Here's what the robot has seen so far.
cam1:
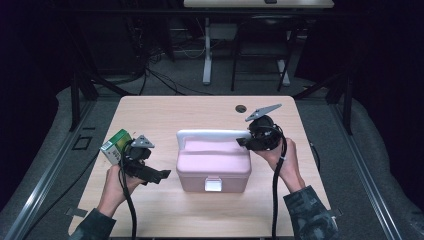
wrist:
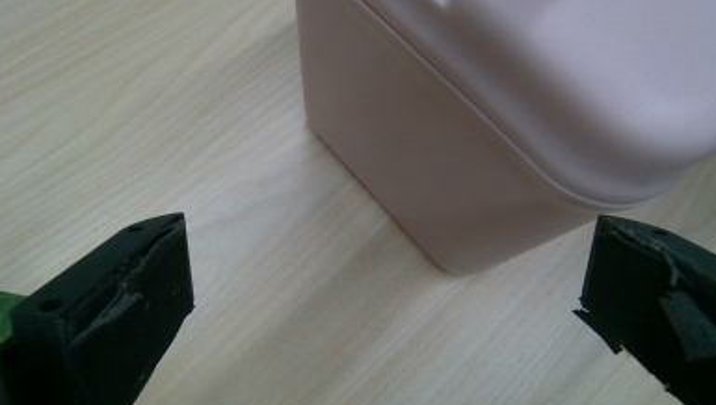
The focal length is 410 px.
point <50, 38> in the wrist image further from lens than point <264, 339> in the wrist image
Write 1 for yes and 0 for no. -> 1
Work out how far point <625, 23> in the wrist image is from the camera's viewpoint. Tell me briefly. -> Its depth is about 10.2 cm.
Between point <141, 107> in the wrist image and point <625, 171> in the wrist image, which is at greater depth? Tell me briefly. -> Point <141, 107> in the wrist image is further.
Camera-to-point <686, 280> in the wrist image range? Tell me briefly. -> Estimated at 6.7 cm.
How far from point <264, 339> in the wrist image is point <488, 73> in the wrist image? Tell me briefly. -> Approximately 16.8 cm.
